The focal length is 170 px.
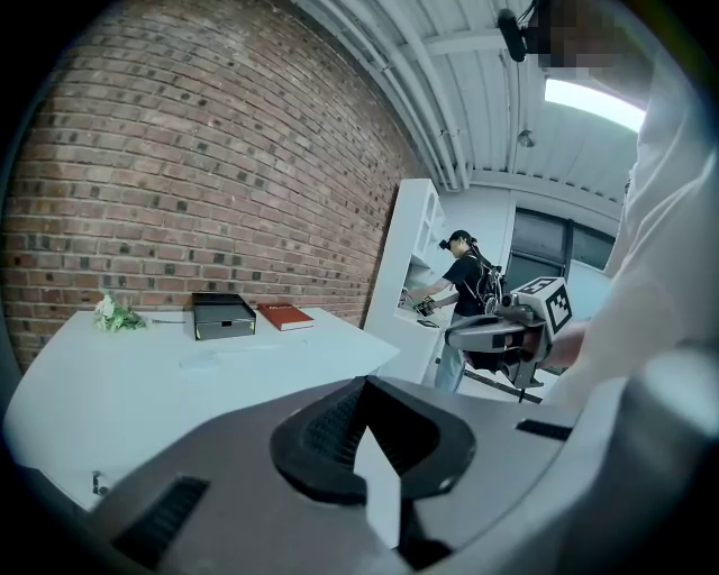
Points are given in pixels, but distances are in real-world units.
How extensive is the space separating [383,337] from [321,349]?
0.872 m

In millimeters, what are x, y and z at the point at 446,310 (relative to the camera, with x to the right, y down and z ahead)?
(1066, 248, 2019)

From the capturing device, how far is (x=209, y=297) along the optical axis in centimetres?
53.8

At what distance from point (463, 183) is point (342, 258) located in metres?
2.030

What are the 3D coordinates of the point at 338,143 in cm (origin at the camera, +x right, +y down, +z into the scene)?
(-14.3, -88.6, 81.7)

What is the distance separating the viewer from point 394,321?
132.2 centimetres

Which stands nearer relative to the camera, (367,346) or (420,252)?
(367,346)

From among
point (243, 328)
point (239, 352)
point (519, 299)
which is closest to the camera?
point (519, 299)

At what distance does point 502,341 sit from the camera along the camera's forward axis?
0.590 ft

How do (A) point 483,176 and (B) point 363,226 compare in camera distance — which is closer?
(B) point 363,226

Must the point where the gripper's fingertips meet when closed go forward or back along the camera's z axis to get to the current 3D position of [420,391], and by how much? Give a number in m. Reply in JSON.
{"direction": "back", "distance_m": 0.025}

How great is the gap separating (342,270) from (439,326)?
88.3 cm

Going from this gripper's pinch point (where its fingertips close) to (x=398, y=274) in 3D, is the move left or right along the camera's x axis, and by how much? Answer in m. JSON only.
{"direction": "right", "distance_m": 0.273}

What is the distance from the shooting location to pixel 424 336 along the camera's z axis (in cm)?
118.1

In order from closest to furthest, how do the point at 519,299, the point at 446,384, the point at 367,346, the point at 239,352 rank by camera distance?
the point at 519,299, the point at 239,352, the point at 367,346, the point at 446,384

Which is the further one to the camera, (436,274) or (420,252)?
(436,274)

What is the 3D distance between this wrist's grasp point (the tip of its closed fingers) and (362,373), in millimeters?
446

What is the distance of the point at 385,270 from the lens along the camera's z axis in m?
1.380

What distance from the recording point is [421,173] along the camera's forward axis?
173.8 cm

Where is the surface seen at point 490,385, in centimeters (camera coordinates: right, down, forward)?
(169.0, 125.7, 175.5)

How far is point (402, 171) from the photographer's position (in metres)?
1.413

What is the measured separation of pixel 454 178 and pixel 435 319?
1.835 meters

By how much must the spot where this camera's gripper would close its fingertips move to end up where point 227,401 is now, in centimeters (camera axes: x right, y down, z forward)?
(-28.6, 17.4, 14.6)

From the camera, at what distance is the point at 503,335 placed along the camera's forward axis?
180 mm

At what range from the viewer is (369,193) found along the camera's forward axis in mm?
1156

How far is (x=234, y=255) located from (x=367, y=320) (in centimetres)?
111.8

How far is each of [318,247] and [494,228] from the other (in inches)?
90.26
